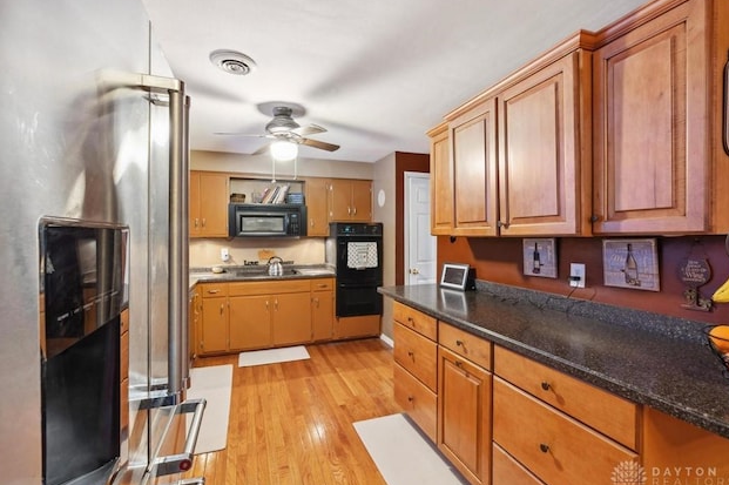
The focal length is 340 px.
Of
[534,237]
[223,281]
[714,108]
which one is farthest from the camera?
[223,281]

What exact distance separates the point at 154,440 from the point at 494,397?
1350 mm

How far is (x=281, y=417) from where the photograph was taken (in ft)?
8.43

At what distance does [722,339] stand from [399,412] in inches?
80.8

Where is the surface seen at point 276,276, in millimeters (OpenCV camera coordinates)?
(-1040, 402, 4049)

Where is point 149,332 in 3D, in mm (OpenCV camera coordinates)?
(-471, 198, 752)

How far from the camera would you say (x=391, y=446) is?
2.21 m

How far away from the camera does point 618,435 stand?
105 cm

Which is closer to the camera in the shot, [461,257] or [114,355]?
[114,355]

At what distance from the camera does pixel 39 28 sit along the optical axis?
1.26 feet

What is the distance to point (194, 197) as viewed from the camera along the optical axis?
399 centimetres

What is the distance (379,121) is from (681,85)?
2099 mm

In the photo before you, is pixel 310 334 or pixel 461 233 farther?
pixel 310 334

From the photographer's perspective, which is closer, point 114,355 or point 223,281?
point 114,355

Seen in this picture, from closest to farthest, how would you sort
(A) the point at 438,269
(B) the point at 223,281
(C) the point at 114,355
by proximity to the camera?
(C) the point at 114,355
(A) the point at 438,269
(B) the point at 223,281

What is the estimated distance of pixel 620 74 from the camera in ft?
4.54

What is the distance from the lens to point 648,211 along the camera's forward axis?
1300mm

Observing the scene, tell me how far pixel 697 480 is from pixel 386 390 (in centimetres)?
221

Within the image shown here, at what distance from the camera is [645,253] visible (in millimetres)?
1545

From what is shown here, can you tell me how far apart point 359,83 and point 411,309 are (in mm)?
1541

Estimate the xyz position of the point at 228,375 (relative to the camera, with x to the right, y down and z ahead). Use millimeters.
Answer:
(-1315, 1282, 3312)

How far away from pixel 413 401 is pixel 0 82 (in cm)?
242

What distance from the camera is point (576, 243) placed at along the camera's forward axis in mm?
1871
